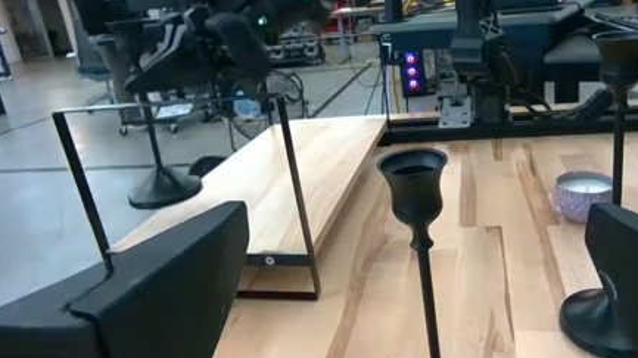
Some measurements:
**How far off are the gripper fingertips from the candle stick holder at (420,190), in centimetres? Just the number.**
13.3

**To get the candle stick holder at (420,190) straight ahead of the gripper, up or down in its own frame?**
down

